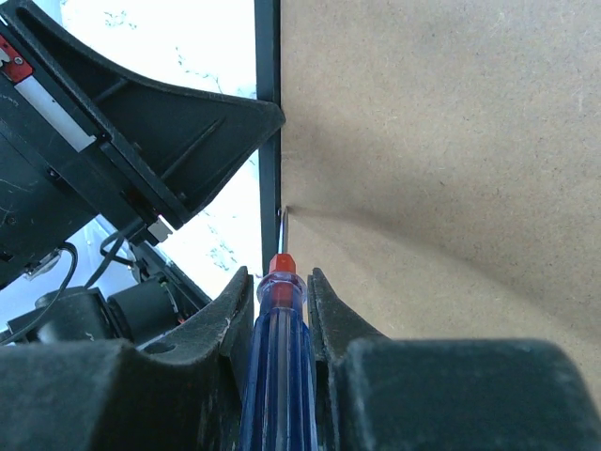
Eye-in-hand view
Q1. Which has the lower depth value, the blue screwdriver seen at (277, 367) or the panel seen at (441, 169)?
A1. blue screwdriver

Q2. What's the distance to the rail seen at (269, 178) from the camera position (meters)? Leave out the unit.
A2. 0.227

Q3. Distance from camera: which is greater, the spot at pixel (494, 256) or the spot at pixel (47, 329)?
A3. spot at pixel (47, 329)

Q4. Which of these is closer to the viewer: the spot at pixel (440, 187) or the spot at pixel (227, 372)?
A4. spot at pixel (227, 372)

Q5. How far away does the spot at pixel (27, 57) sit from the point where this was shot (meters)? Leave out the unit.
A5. 0.127

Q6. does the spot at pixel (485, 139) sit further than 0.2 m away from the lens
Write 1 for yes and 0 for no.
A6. 0

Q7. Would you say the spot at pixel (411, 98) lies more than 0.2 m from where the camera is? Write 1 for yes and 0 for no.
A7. 0

